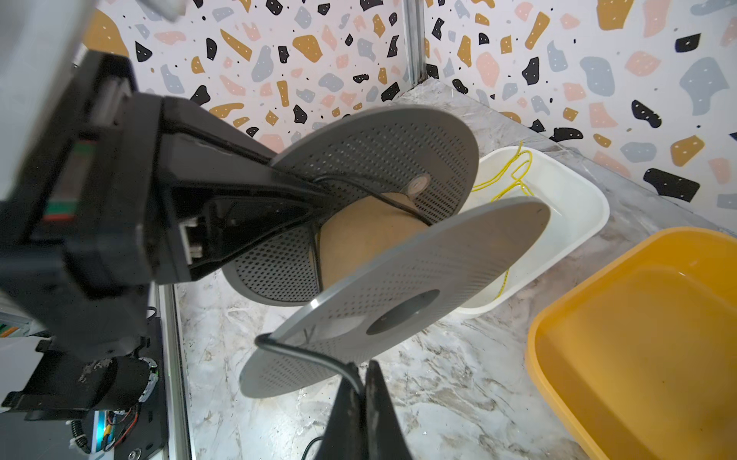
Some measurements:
What is the distance between the camera and the spot at pixel column 66, row 412? Tell me briefly. Answer: 29.1 cm from the camera.
I'd like to know which is nearer the camera: the spot at pixel column 630, row 412 or the spot at pixel column 70, row 253. Tell me briefly. Answer: The nearer one is the spot at pixel column 70, row 253.
Say how far the spot at pixel column 70, row 253 is from the spot at pixel column 66, row 412. Tell me briefly. Answer: They're about 39.6 cm apart.
Can you tell how far the spot at pixel column 141, row 138 is from the camera? Tell me briefly. Answer: The depth is 8.7 cm.
Hey, which is nearer the camera, the spot at pixel column 641, row 288 or the spot at pixel column 467, row 105? Tell me briefly. Answer: the spot at pixel column 641, row 288
I want to know how far the spot at pixel column 513, row 333 is from the camera. Tell me briefly. Answer: It's roughly 31.6 cm from the lens.
Q: distance between the spot at pixel column 641, row 288 and the spot at pixel column 513, row 333? Tell me briefly. Answer: Straight line: 15.5 cm.
